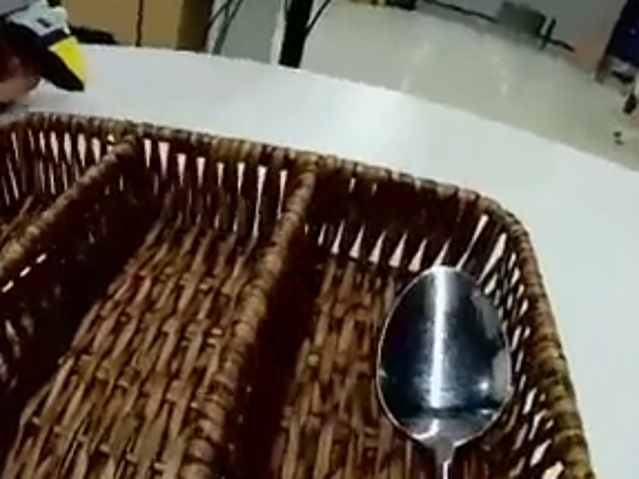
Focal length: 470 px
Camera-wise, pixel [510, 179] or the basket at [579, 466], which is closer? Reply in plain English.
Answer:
The basket at [579, 466] sits closer.
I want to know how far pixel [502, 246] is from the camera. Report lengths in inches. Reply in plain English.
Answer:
Roughly 6.5 in.
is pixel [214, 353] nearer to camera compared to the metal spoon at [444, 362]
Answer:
No
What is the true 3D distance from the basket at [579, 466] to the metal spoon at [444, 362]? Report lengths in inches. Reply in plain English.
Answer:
Straight line: 2.0 in.
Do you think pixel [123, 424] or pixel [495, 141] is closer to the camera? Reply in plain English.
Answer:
Pixel [123, 424] sits closer.
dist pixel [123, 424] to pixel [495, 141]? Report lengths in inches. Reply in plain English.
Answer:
Close to 14.3 in.
